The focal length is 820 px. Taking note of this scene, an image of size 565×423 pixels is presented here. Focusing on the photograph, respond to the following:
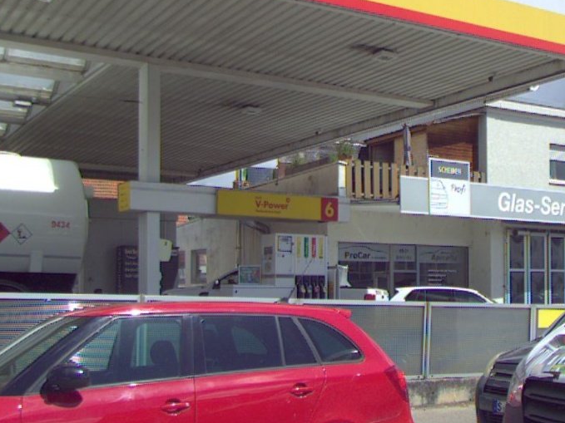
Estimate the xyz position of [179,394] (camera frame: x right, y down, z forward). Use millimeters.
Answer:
(-639, 1084, 5013)

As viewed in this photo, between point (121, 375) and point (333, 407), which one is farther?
point (333, 407)

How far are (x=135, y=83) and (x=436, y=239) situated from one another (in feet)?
44.3

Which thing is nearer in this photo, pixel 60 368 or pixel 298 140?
pixel 60 368

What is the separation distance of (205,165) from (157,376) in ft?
69.4

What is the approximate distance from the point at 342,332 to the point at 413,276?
19015mm

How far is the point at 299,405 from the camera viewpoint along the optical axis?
17.8 feet

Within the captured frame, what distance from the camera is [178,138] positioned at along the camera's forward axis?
869 inches

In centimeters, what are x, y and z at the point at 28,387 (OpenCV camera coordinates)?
(-142, 95, 457)

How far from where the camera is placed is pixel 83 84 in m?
16.3

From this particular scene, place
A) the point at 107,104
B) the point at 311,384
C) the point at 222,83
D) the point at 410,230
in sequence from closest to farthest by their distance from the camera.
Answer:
the point at 311,384, the point at 222,83, the point at 107,104, the point at 410,230

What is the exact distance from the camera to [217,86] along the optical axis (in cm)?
1633

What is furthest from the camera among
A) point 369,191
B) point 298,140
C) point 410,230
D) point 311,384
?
point 410,230

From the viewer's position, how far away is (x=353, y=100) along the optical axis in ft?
57.2

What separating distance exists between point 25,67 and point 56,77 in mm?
1760

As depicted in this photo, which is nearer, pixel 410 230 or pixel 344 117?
pixel 344 117

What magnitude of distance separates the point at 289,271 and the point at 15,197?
486 centimetres

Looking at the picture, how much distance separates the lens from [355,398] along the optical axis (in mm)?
5627

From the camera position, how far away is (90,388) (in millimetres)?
4774

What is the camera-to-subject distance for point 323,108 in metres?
18.2

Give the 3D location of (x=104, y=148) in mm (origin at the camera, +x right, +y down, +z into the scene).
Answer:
(-5042, -1709, 23573)

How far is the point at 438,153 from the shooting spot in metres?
22.5

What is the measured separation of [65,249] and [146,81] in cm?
320
